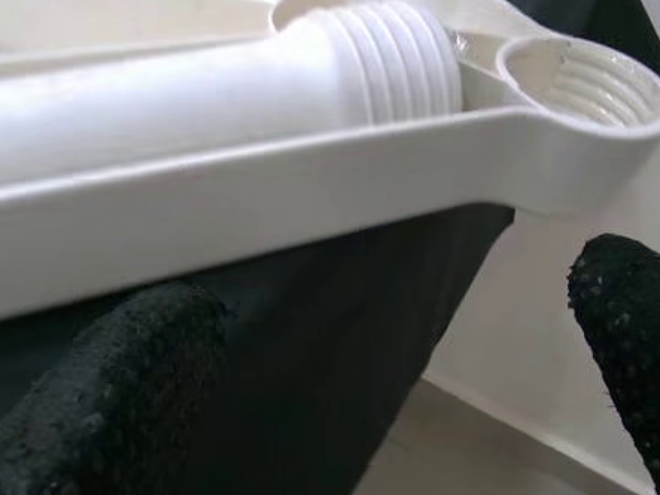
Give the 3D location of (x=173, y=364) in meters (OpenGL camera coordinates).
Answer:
(-0.021, -0.016, -0.084)

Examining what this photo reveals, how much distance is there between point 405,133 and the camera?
0.134 m

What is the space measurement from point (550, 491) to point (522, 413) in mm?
126

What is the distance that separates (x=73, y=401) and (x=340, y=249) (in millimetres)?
101

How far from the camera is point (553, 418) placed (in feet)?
2.670

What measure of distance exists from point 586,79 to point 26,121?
151 mm

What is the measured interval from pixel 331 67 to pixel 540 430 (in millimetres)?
807

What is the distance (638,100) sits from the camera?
17.0cm

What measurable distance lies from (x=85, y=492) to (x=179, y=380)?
24 millimetres

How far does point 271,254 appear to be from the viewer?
153 mm

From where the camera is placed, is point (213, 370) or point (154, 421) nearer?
point (154, 421)

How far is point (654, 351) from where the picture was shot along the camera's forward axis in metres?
0.077

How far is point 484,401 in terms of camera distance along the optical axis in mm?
851

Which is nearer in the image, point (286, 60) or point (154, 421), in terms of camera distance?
point (154, 421)

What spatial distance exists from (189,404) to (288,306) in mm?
61

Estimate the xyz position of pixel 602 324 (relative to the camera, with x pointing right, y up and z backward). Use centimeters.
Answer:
(4.0, -1.1, -8.8)

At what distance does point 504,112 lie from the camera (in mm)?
142

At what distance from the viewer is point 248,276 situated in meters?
0.148

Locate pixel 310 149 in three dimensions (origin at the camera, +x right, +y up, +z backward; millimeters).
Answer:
(-4, 20, -128)

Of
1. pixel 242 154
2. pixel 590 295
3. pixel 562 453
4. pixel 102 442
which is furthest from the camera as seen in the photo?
pixel 562 453

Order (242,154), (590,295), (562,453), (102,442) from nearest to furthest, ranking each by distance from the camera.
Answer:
(102,442)
(590,295)
(242,154)
(562,453)

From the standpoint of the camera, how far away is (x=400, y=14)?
0.510 feet
